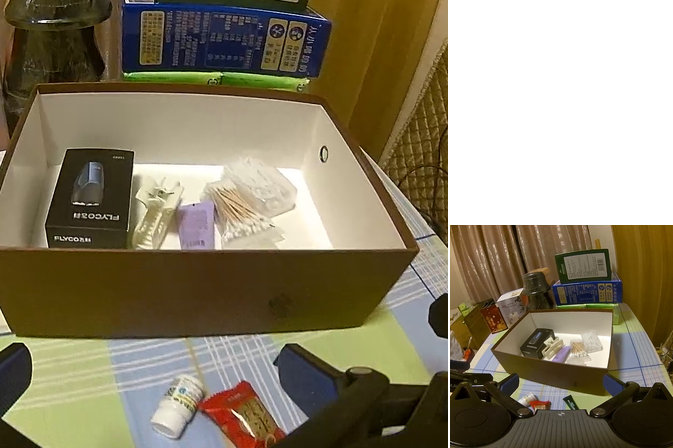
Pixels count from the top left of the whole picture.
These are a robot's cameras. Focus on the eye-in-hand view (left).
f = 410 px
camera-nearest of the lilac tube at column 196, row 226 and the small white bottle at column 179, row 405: the small white bottle
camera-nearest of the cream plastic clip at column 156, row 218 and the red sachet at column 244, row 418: the red sachet
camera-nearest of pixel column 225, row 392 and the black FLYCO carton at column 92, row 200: pixel column 225, row 392
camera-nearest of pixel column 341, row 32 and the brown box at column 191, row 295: the brown box at column 191, row 295
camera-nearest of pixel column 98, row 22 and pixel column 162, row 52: pixel column 98, row 22
